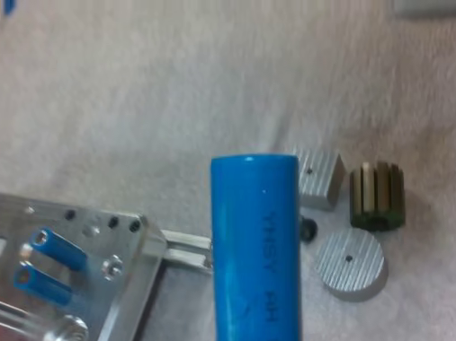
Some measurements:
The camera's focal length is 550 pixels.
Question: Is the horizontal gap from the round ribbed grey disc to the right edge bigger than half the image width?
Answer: no

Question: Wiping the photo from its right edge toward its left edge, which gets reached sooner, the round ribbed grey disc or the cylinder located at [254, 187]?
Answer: the round ribbed grey disc

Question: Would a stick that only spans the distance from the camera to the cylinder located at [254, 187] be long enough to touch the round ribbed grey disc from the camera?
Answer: no

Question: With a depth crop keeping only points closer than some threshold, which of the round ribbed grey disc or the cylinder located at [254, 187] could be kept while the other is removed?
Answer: the cylinder

